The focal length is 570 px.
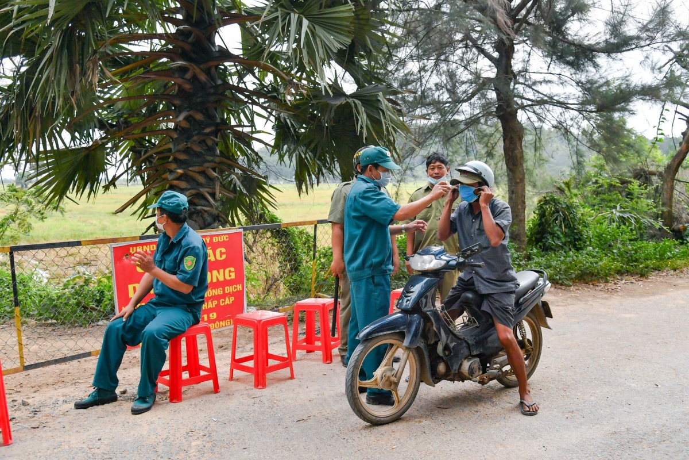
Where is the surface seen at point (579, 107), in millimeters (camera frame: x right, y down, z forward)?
(3942, -2055, 9602)

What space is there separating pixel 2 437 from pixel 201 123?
4192mm

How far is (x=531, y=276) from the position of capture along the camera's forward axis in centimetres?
448

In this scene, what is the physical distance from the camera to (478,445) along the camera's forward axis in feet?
11.7

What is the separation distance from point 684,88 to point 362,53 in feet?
18.5

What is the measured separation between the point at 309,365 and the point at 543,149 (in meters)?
7.62

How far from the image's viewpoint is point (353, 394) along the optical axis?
371 centimetres

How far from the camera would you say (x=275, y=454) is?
3.49 metres

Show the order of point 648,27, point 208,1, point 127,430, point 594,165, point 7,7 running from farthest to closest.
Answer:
point 594,165 > point 648,27 > point 208,1 > point 7,7 > point 127,430

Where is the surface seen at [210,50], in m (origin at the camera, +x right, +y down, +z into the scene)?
(-1.63, -2.18, 6.95)

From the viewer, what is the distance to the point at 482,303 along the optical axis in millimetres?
4172

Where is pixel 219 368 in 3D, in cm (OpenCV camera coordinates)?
(-120, 132, 548)

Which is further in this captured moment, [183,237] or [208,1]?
[208,1]

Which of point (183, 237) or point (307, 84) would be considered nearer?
point (183, 237)

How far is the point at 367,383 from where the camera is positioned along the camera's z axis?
3.90 meters

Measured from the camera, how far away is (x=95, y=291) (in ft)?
24.0

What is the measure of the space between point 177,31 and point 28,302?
397cm

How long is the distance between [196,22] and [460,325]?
4880mm

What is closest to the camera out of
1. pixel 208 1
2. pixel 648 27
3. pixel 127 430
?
pixel 127 430

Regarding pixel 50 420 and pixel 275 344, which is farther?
pixel 275 344

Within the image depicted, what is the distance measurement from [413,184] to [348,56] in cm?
367

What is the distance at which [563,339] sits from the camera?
6102mm

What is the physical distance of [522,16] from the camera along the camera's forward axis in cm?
970
